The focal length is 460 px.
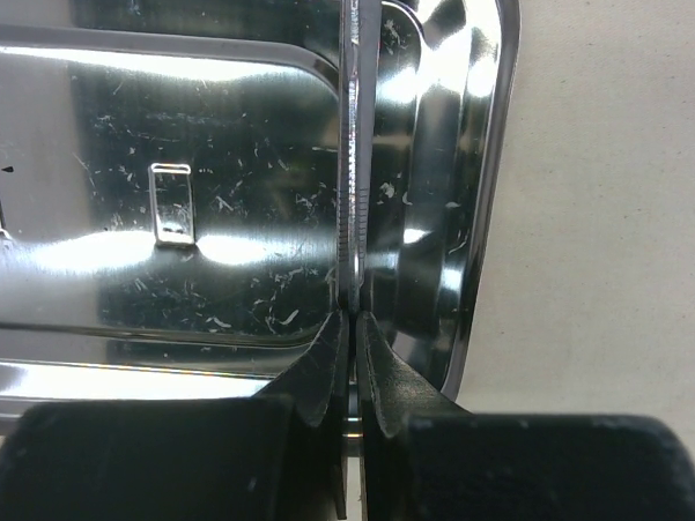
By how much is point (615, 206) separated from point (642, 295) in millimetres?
33

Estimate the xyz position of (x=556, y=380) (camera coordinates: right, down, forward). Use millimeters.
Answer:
(74, 42, 157)

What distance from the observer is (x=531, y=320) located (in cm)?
15.0

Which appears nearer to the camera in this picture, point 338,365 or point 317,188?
point 338,365

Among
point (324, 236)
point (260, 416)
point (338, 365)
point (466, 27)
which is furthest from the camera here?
point (324, 236)

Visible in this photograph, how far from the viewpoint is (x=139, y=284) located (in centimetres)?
14.9

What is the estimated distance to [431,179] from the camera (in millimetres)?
132

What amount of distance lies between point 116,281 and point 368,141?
0.093 m

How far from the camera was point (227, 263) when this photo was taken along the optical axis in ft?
0.478

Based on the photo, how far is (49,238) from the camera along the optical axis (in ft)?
0.474

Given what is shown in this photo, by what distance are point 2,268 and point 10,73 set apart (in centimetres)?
6.1

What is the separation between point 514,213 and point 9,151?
15.2cm

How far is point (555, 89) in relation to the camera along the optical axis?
0.415 feet

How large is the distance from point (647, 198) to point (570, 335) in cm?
5.0

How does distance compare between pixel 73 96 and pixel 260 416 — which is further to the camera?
pixel 73 96

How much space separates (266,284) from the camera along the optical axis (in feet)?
0.484

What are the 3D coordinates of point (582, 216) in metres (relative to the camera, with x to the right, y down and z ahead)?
(0.072, -0.013, 0.138)

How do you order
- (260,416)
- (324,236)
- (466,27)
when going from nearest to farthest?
(260,416), (466,27), (324,236)

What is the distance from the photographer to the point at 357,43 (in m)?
0.122

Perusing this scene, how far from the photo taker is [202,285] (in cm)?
14.8

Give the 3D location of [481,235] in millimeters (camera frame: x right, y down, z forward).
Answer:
(41, -8, 137)

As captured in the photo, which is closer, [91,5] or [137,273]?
[91,5]

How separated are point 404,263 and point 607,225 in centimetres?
6.4
